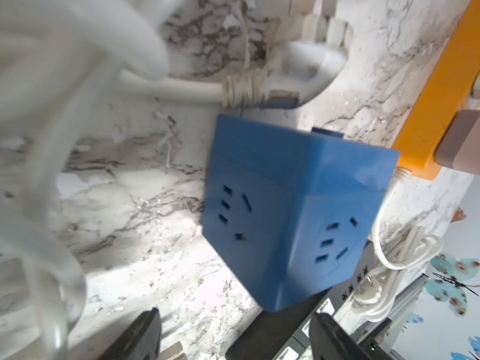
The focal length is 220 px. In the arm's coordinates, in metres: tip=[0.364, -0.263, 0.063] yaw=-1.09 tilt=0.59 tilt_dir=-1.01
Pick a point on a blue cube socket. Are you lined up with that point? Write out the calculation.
Blue cube socket: at (290, 208)
Where the gripper would land: (190, 261)
Error right in the picture ≈ 0.014 m
Error up in the picture ≈ 0.053 m
Picture right, in the arm's axes = (cos(yaw), sin(yaw)) = (cos(-1.09), sin(-1.09)) = (0.462, -0.887)
Picture up, in the arm's axes = (-sin(yaw), cos(yaw)) = (0.887, 0.462)
Move = error right × picture right + error up × picture up = 0.014 × (0.462, -0.887) + 0.053 × (0.887, 0.462) = (0.053, 0.012) m
Target = tip + move = (0.364, -0.263) + (0.053, 0.012) = (0.417, -0.251) m
Length of the move = √(0.053² + 0.012²) = 0.054 m
Lined up (within 0.02 m)? 0.054 ≥ 0.02, so no
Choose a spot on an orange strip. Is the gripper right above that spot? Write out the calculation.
Orange strip: at (459, 83)
Where the gripper would land: (190, 261)
Error right in the picture ≈ 0.238 m
Error up in the picture ≈ 0.091 m
Picture right, in the arm's axes = (cos(yaw), sin(yaw)) = (cos(-1.09), sin(-1.09)) = (0.462, -0.887)
Picture up, in the arm's axes = (-sin(yaw), cos(yaw)) = (0.887, 0.462)
Move = error right × picture right + error up × picture up = 0.238 × (0.462, -0.887) + 0.091 × (0.887, 0.462) = (0.191, -0.169) m
Target = tip + move = (0.364, -0.263) + (0.191, -0.169) = (0.555, -0.432) m
Length of the move = √(0.191² + (-0.169)²) = 0.255 m
Lined up (within 0.02 m)? 0.255 ≥ 0.02, so no
